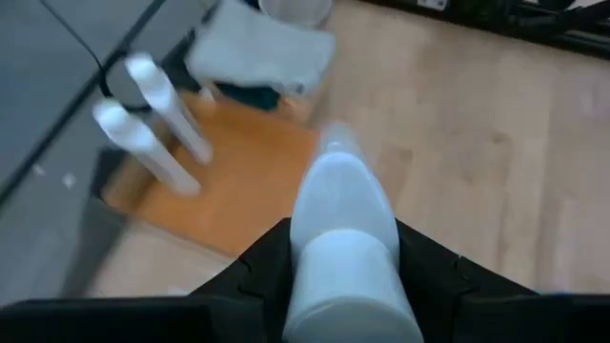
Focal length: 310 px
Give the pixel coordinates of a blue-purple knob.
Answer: Can't see any blue-purple knob.
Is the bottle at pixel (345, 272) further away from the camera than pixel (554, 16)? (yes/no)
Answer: No.
